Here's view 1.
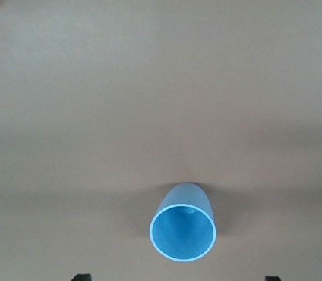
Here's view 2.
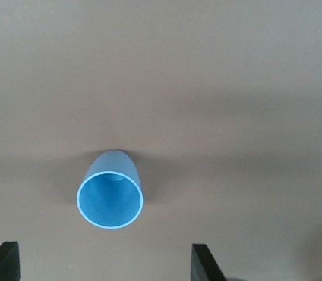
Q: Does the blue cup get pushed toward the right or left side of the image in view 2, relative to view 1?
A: left
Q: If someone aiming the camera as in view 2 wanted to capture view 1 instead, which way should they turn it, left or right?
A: left
